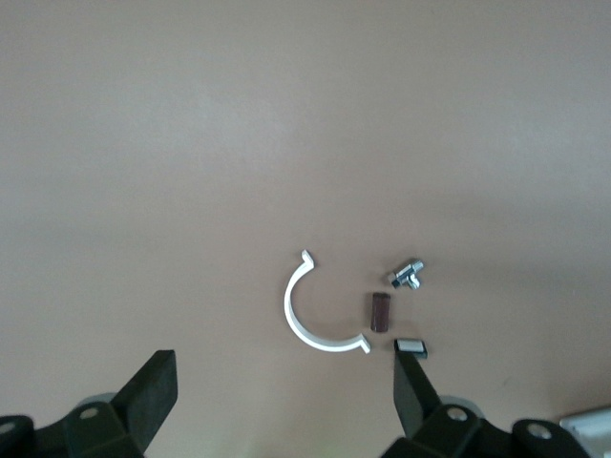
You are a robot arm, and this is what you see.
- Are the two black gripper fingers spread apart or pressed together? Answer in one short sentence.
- The gripper fingers are spread apart.
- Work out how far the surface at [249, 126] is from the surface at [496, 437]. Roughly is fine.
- Just about 550 millimetres.
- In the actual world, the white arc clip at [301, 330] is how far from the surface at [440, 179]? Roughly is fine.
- approx 335 millimetres
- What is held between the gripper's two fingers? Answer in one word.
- Nothing
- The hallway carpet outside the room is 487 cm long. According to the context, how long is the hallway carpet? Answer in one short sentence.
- The hallway carpet is 487 cm long.
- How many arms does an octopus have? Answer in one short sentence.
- An octopus has eight arms.
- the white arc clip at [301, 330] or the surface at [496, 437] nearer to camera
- The surface at [496, 437] is the nearer one.
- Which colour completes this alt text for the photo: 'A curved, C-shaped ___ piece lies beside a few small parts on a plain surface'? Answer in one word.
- White
